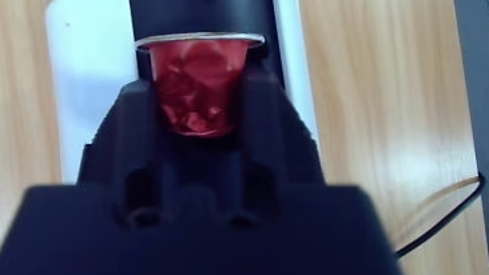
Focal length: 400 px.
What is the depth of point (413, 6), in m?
0.418
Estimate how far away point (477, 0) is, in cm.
145.9
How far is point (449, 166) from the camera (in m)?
0.421
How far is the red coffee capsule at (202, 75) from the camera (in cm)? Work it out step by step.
Physical size ≈ 3.0 cm
Edges: (202, 36), (202, 138)
Size in pixels = 138 - 36 = 102 px
Depth = focal length * physical size / size in pixels = 400 * 3.0 / 102 = 11.8 cm
